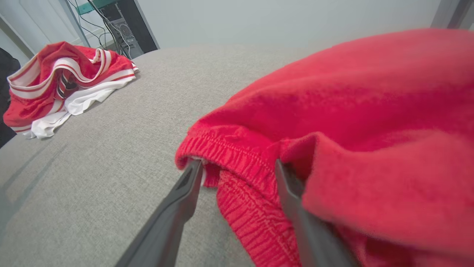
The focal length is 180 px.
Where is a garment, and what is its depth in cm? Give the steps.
Pixel: (69, 77)
Edges: (40, 51), (82, 112)
Size in the image = √((82 - 40)² + (112 - 51)²) = 74 px
Actual size ≈ 10.1 cm
Distance = focal length × actual size / size in the image = 180 × 10.1 / 74 = 24.6 cm
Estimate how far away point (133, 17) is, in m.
1.36
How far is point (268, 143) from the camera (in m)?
0.11
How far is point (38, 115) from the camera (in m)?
0.26
